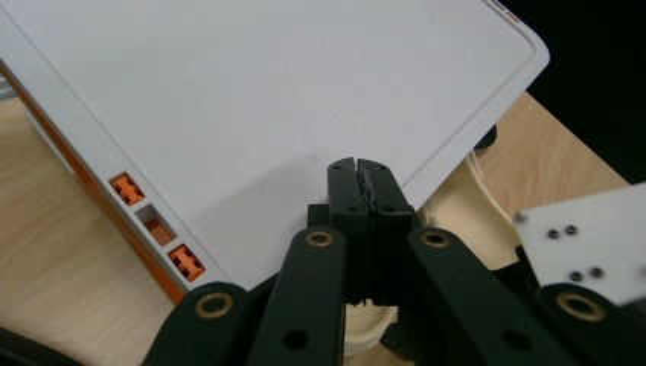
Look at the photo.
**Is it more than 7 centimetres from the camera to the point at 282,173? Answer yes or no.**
yes

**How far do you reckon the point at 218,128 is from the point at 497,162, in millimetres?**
Best guess: 382 millimetres.

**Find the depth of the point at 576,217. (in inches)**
6.2 inches or so.

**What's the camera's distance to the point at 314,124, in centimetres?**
It's roughly 12.5 centimetres from the lens.

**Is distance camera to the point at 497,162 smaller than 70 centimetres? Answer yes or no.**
yes

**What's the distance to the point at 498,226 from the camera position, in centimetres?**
Roughly 35.0 centimetres.

